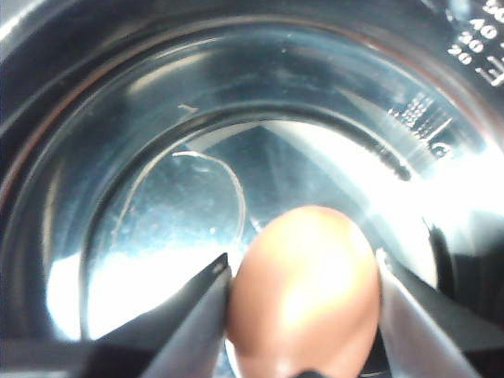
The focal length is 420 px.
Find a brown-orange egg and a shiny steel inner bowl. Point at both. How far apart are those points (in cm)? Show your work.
Brown-orange egg: at (302, 303), depth ~ 10.6 cm
Shiny steel inner bowl: at (185, 193), depth ~ 17.8 cm
Gap in the image plane ~ 5.6 cm
Depth gap = 17.8 - 10.6 = 7.2 cm
Total distance = sqrt(gap in the image plane**2 + depth gap**2) = sqrt(5.6**2 + 7.2**2) = 9.1 cm
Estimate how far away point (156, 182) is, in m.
0.176
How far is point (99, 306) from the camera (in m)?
0.170
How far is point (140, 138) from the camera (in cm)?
16.4
